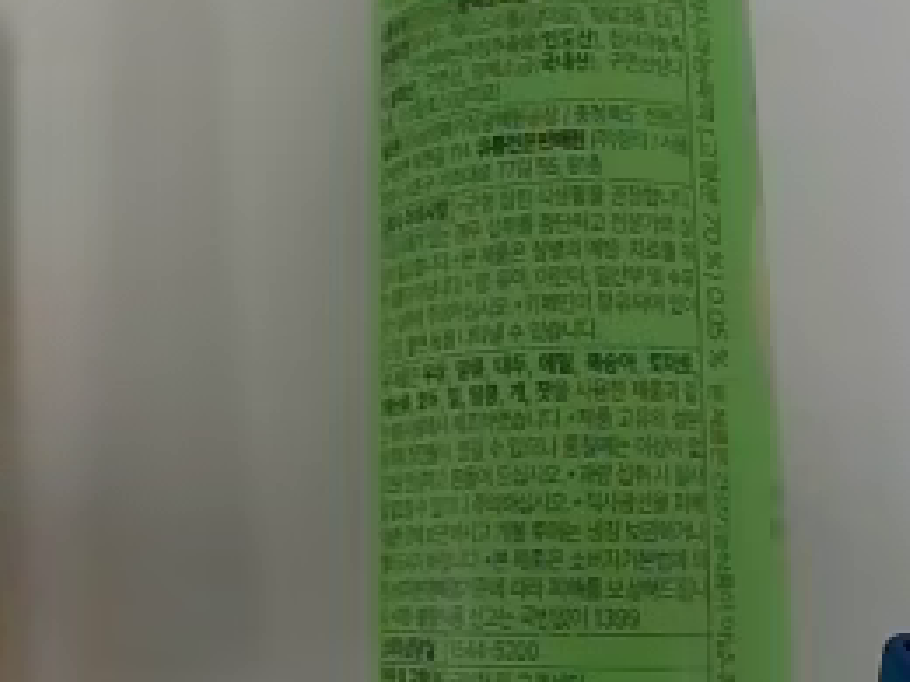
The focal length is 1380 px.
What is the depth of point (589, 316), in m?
0.190
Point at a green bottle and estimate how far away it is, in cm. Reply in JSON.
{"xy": [565, 347], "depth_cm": 19.0}
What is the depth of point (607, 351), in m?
0.189
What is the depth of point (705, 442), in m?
0.189
